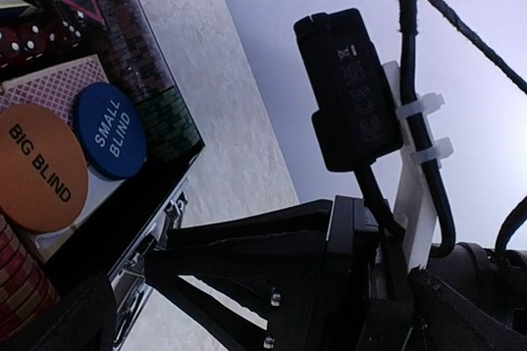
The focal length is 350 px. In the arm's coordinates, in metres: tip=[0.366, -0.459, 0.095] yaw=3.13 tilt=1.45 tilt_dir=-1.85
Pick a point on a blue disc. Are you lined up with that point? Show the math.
Blue disc: pixel (107, 125)
Where the gripper would land if lowered vertically: (255, 297)
Error right in the image ~ -0.029 m
Error up in the image ~ 0.079 m
Image right, in the arm's axes = (cos(yaw), sin(yaw)) = (cos(3.13), sin(3.13)) = (-1.000, 0.012)
Image up, in the arm's axes = (-sin(yaw), cos(yaw)) = (-0.012, -1.000)
Move = error right * image right + error up * image up = -0.029 * (-1.000, 0.012) + 0.079 * (-0.012, -1.000) = (0.028, -0.079) m
Target = tip + move = (0.366, -0.459) + (0.028, -0.079) = (0.394, -0.538) m
Length of the move = sqrt(0.028**2 + (-0.079)**2) = 0.084 m
Lined up (within 0.02 m)? 0.084 >= 0.02, so no
